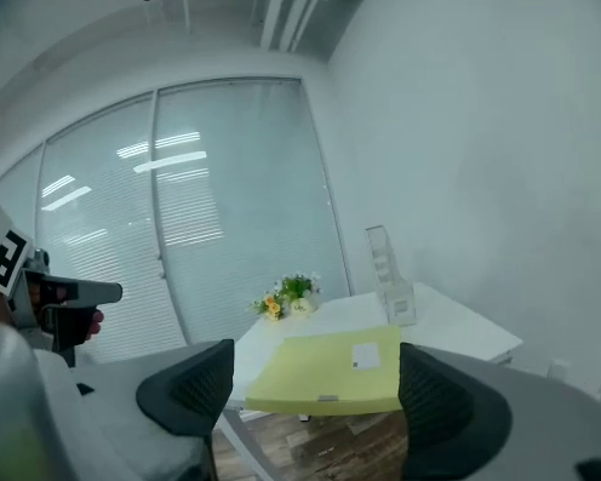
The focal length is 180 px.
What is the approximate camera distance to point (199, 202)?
1.014 m

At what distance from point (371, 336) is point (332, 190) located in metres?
0.996

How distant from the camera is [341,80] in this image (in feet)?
4.110

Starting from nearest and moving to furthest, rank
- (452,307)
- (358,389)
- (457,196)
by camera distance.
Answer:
(358,389), (452,307), (457,196)

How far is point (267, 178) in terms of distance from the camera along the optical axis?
44.78 inches

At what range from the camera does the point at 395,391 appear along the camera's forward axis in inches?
8.16

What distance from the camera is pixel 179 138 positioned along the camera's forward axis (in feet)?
3.319

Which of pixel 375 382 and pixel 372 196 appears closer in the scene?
pixel 375 382

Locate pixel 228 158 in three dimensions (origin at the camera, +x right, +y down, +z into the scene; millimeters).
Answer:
(-461, -525, 1085)

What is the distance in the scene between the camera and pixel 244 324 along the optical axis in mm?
1012

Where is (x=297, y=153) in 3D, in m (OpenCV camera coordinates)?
(-0.026, -0.605, 1.208)

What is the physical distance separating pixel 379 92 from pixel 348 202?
76.9cm

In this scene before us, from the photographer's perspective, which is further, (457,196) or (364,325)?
(457,196)

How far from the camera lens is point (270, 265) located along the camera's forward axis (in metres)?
1.092

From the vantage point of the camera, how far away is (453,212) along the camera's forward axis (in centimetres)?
67.9

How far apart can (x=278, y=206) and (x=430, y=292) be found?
0.941 metres

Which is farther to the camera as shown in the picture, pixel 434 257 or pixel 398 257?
pixel 398 257

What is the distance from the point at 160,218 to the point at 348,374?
1.186 m

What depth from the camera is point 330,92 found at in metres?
1.322

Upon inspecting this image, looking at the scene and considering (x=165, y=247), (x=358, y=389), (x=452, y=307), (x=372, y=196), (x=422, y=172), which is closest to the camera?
(x=358, y=389)

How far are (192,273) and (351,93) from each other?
1.668 metres

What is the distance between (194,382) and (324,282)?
1.150m

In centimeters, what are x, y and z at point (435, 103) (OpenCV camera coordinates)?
(62.9, -66.8, 63.0)
